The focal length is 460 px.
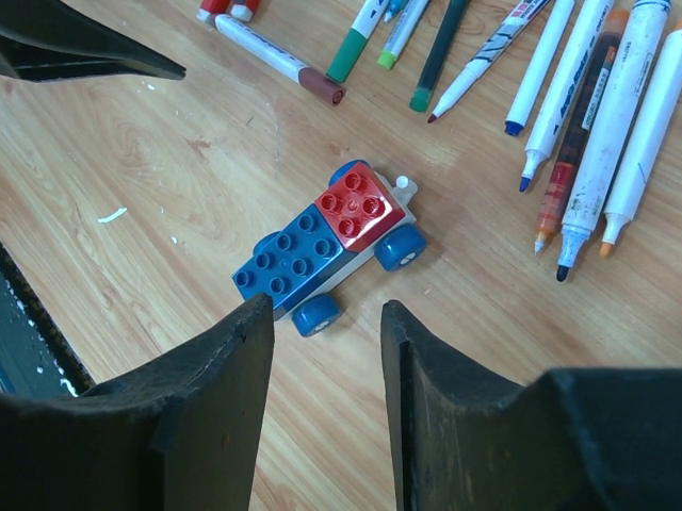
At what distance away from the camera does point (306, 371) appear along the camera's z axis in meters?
0.283

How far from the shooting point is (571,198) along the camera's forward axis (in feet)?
0.702

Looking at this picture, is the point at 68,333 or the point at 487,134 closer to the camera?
the point at 487,134

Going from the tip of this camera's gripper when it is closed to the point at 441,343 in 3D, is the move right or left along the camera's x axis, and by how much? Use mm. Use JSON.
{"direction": "right", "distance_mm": 27}

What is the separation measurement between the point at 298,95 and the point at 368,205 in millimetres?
119

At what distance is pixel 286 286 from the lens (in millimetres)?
234

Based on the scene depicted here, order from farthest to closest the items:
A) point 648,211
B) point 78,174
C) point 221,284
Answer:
point 78,174 > point 221,284 > point 648,211

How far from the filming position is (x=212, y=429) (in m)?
0.082

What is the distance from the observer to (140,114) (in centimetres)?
36.1

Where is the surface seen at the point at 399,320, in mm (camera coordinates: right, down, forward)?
(15, 17, 117)

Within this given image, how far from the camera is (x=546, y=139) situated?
22.3 centimetres

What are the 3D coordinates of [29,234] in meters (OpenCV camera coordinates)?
(-0.284, -0.019, 0.414)

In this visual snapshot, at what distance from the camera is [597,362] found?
0.216 metres

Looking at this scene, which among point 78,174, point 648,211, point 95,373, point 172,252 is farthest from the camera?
point 78,174

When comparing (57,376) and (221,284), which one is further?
(57,376)

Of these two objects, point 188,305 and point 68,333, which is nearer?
point 188,305

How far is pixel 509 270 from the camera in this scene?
23.5cm

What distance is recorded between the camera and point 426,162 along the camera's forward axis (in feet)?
0.847

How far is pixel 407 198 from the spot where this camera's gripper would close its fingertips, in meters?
0.116

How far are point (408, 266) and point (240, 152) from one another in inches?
5.69

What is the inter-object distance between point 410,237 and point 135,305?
0.228 meters

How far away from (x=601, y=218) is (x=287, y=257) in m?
0.156

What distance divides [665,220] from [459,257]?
0.313ft

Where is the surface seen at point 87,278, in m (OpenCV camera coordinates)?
(-0.208, 0.019, 0.375)

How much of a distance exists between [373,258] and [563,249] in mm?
102

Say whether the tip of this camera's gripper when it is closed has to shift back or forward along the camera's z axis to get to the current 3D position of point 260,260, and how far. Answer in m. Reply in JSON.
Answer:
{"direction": "forward", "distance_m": 0.095}

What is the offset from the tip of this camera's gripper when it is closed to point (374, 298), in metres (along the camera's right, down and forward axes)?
(0.024, 0.008, 0.117)
